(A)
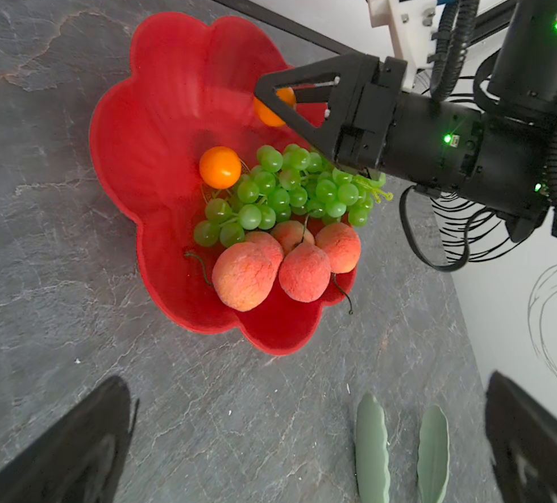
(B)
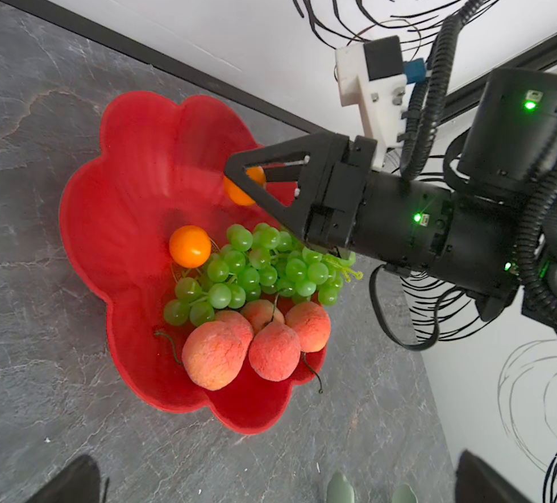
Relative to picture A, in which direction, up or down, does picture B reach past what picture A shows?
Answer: up
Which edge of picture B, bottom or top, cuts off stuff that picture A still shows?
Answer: bottom
